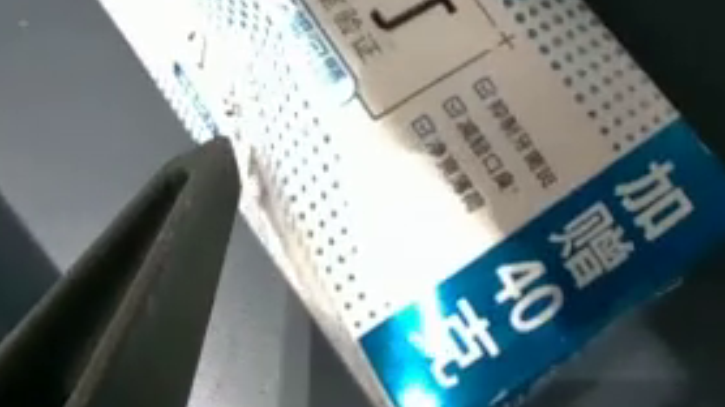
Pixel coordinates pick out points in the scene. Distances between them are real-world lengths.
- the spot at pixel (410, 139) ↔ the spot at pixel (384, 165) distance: 0.5 cm
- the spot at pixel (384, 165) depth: 12.2 cm
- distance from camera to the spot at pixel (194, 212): 11.4 cm
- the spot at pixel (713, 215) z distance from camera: 12.4 cm
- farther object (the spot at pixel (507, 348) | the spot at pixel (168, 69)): The spot at pixel (168, 69)
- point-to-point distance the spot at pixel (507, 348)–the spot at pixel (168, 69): 7.7 cm
